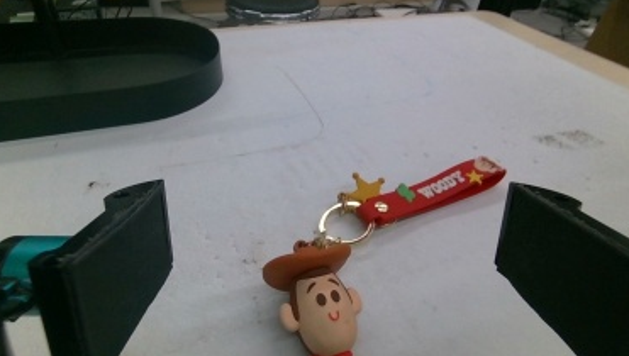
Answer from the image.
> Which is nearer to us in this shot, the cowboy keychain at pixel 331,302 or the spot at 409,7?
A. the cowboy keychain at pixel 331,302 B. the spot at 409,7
A
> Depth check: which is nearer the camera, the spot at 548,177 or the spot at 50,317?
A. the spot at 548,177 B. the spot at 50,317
B
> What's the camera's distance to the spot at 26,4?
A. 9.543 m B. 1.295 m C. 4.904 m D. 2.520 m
B
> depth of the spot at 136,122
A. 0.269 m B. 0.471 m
A
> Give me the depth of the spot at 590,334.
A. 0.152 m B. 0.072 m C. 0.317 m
B
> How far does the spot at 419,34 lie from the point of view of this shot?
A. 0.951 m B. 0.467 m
B
